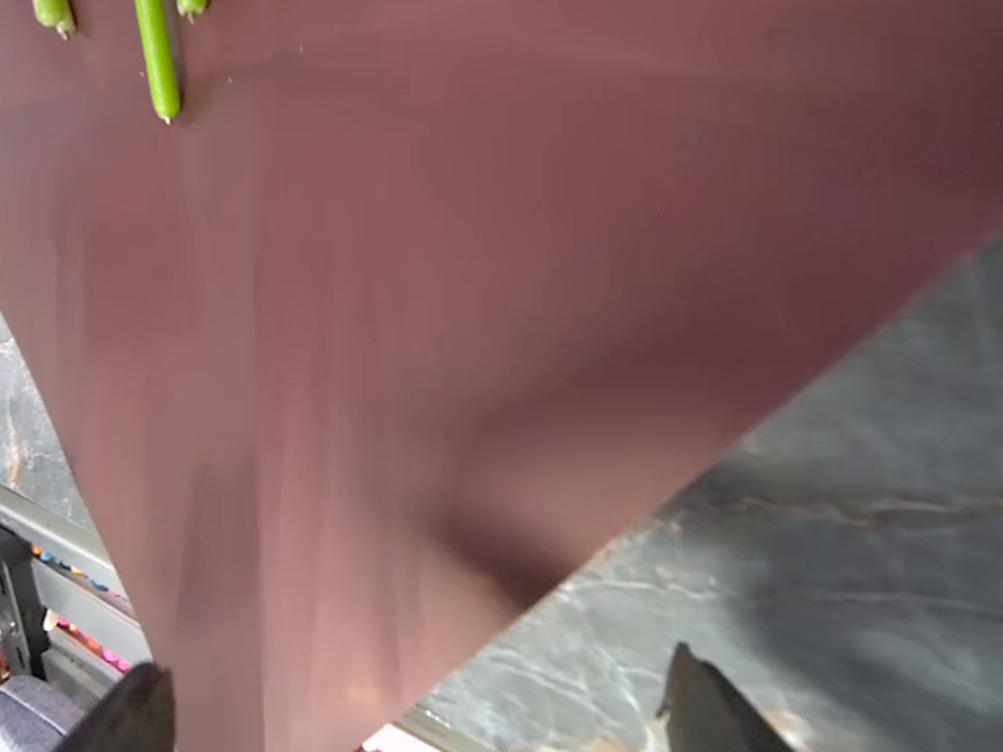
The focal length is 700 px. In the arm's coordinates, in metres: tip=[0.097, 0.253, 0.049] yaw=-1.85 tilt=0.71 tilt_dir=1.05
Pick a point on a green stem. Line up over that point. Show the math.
Green stem: at (152, 21)
Where the gripper would land: (541, 560)
Error right in the image ≈ -0.097 m
Error up in the image ≈ 0.085 m
Image right, in the arm's axes = (cos(yaw), sin(yaw)) = (cos(-1.85), sin(-1.85)) = (-0.276, -0.961)
Image up, in the arm's axes = (-sin(yaw), cos(yaw)) = (0.961, -0.276)
Move = error right × image right + error up × image up = -0.097 × (-0.276, -0.961) + 0.085 × (0.961, -0.276) = (0.108, 0.070) m
Goal = tip + move = (0.097, 0.253) + (0.108, 0.070) = (0.205, 0.323) m
Length of the move = √(0.108² + 0.070²) = 0.129 m
Lined up before moving (within 0.02 m)? 0.129 ≥ 0.02, so no
